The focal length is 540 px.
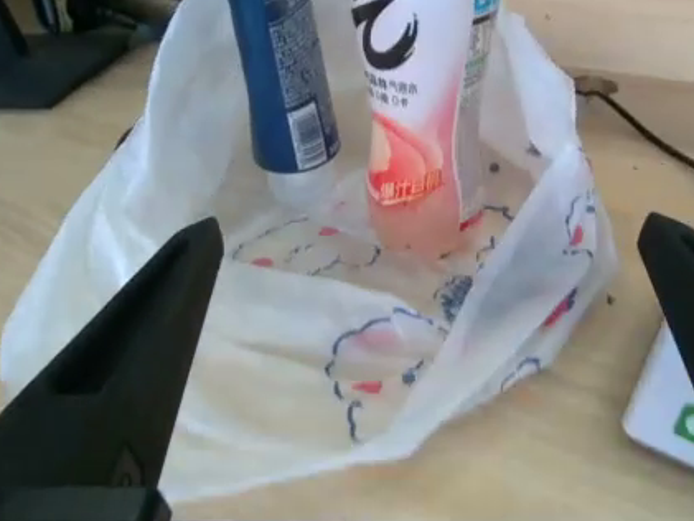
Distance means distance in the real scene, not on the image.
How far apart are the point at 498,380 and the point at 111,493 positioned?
0.614 ft

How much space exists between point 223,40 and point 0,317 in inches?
7.85

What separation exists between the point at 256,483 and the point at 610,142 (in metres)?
0.347

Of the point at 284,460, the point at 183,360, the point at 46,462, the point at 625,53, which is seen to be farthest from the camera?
the point at 625,53

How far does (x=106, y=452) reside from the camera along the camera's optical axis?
75 mm

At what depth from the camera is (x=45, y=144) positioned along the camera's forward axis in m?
0.465

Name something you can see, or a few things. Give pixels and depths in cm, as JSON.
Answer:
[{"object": "pink drink bottle", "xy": [422, 107], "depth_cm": 24.7}, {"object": "white plastic shopping bag", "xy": [363, 370], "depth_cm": 24.6}, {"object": "dark blue tube", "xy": [276, 66], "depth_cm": 29.4}]

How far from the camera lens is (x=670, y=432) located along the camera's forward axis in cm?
18.6

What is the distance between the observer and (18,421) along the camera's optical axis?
0.074 m

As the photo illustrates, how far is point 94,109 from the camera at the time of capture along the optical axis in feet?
1.663

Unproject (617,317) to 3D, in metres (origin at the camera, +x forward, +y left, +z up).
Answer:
(0.258, -0.134, -0.028)

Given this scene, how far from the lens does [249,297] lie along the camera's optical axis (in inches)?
11.28

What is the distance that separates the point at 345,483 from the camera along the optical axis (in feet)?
0.702

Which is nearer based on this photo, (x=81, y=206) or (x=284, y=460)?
(x=284, y=460)

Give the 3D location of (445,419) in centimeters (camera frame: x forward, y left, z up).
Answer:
(21.1, -3.9, -6.2)

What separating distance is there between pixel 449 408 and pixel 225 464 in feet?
0.284

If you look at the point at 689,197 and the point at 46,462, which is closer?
the point at 46,462

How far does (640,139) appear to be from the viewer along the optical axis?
15.45 inches
